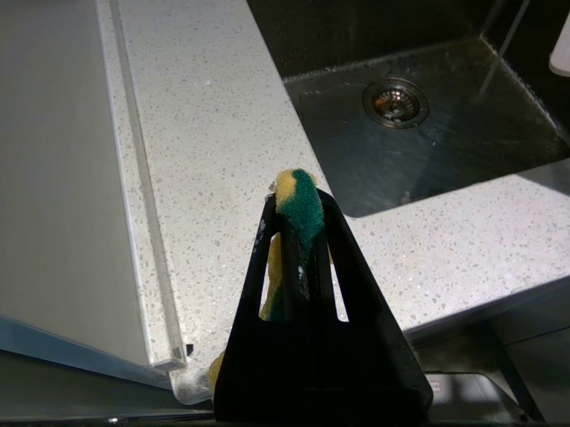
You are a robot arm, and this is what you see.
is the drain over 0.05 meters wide yes
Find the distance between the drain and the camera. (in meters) I'd say 0.698 meters.
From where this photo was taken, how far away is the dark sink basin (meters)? Estimated at 0.732 meters.
